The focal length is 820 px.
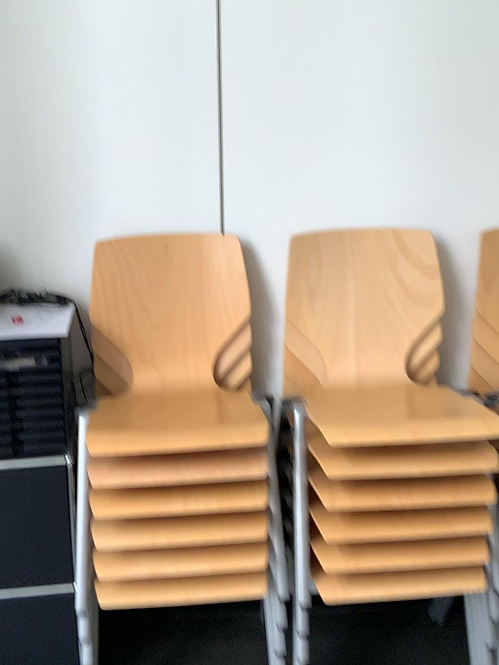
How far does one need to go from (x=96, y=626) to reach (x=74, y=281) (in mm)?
1044

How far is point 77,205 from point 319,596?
1193 millimetres

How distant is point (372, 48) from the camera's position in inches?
84.2

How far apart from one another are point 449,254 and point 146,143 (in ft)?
2.95

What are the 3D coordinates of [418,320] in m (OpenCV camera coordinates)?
(0.46, -0.03, 2.24)

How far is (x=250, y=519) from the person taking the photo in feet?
6.28

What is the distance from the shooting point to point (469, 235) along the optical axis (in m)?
2.30

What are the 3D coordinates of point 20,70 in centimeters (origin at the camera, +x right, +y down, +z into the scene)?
(-60, -69, 210)

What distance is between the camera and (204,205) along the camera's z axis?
224cm

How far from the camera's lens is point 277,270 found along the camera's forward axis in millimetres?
2264

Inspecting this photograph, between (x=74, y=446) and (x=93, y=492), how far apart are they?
0.23 metres

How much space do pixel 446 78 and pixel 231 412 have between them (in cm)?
105

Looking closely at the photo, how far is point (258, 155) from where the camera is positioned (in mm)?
2201

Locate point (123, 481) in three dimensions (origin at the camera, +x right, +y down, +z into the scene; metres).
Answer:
(-0.28, 0.34, 1.85)

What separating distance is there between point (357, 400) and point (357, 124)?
0.74 metres

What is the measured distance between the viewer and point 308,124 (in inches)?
86.0

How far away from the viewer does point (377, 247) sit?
2.23 meters

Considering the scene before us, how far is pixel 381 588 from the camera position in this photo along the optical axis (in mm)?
1994
